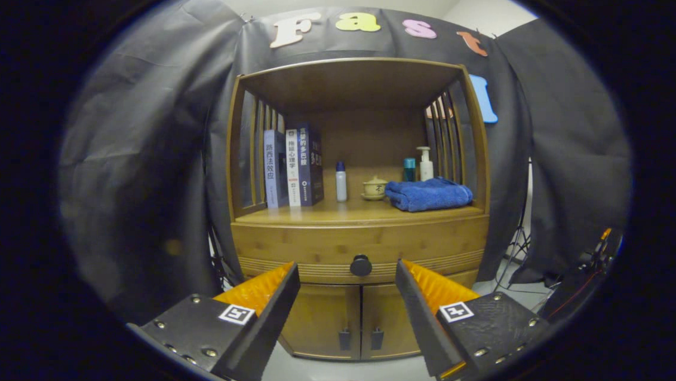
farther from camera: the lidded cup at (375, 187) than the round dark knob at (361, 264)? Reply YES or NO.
YES

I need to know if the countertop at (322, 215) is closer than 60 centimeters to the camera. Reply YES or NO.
YES

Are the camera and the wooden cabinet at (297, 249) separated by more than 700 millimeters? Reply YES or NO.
NO

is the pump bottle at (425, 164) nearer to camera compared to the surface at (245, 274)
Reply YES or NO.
NO

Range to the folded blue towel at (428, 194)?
Roughly 37.1 centimeters from the viewpoint.

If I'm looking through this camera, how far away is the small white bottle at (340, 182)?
Roughly 60.4 centimeters from the viewpoint.

